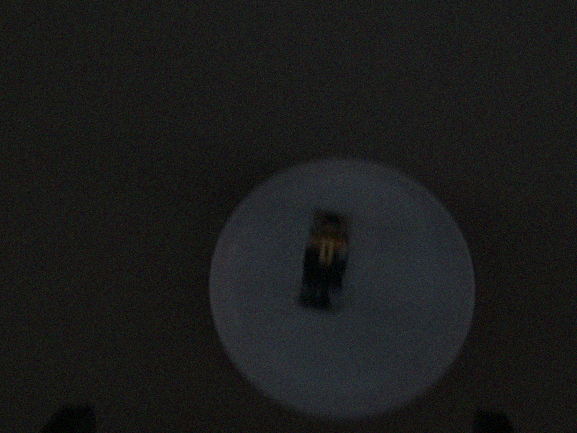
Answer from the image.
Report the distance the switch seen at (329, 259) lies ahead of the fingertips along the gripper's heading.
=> 282 millimeters
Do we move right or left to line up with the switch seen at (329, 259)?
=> right
